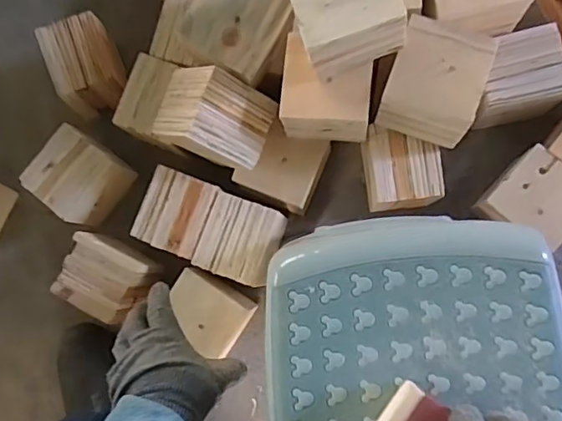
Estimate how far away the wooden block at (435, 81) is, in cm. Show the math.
Edge pixels: (455, 28), (418, 138)
Physical size ≈ 12.3 cm
Size in pixels = √((455 − 418)² + (138 − 28)²) = 116 px
Focal length ≈ 530 px
Distance from the camera = focal length × physical size ÷ size in pixels = 530 × 12.3 ÷ 116 = 56.2 cm
